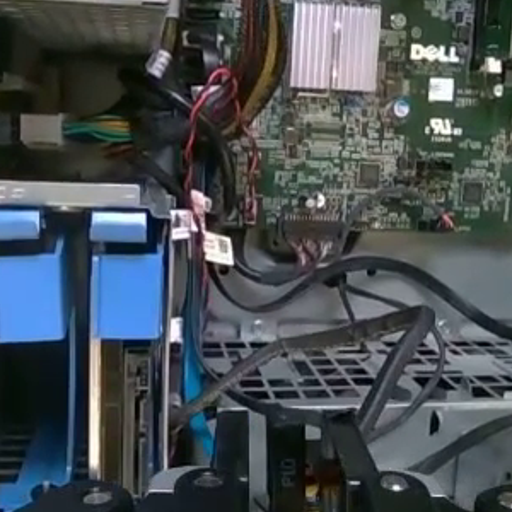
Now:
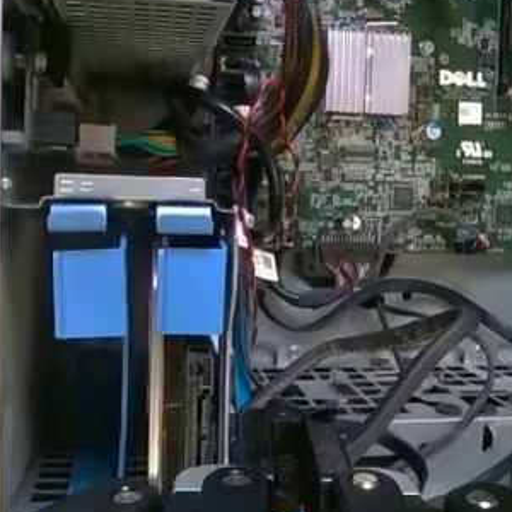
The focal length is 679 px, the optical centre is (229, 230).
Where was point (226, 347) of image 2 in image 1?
[165, 346]
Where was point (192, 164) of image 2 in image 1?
[145, 150]
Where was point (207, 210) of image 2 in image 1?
[142, 217]
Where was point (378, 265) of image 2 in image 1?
[341, 243]
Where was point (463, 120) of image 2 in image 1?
[433, 96]
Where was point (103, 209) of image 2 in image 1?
[36, 215]
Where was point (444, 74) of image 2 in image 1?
[416, 48]
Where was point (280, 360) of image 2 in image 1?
[244, 334]
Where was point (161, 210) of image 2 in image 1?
[96, 217]
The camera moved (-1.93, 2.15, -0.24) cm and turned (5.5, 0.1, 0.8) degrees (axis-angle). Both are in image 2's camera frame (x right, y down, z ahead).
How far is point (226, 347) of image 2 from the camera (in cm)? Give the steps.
Same point in image 1: (165, 346)
Lens distortion: small
Without the rotation = (165, 346) rotated by (-5.5, -0.1, -0.8) degrees = (165, 415)
Shift in y = 415 - 347 = 68 px
Pixels from centre = 415 - 230 = 185 px
Depth = (focal length * move down - pixels from centre * move ahead) / shift = (679 * 2.15 - 185 * (-0.24)) / 68 = (1459.85 - (-44.4)) / 68 = 1504.25 / 68 = 22.1 cm
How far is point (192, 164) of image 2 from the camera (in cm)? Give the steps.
Same point in image 1: (145, 150)
Lens distortion: small
Without the rotation = (145, 150) rotated by (-5.5, -0.1, -0.8) degrees = (144, 217)
Shift in y = 217 - 164 = 53 px
Pixels from centre = 217 - 230 = -13 px
Depth = (focal length * move down - pixels from centre * move ahead) / shift = (679 * 2.15 - (-13) * (-0.24)) / 53 = (1459.85 - 3.12) / 53 = 1456.73 / 53 = 27.5 cm
